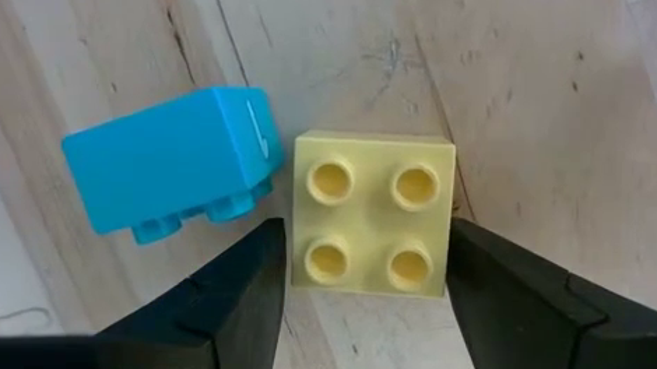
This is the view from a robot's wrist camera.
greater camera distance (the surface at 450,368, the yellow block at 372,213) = The surface at 450,368.
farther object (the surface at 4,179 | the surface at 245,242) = The surface at 4,179.
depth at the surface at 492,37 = 9.6 cm.
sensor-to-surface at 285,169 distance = 10.4 cm.
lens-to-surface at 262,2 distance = 9.9 cm.
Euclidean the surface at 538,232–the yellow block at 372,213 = 4.3 cm.
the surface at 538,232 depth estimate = 10.2 cm.
